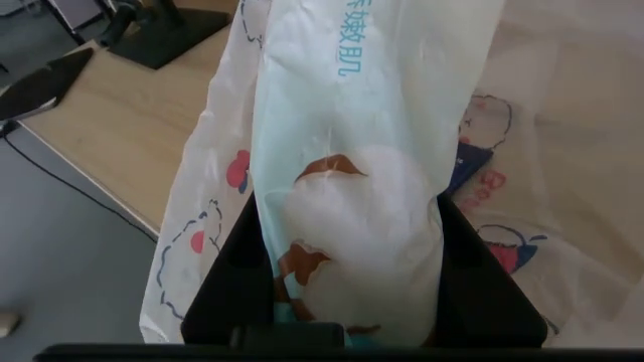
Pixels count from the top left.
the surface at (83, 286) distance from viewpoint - 158.4 cm
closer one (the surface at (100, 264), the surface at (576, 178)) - the surface at (576, 178)
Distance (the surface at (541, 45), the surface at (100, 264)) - 194.2 cm
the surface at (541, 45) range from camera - 35.7 cm
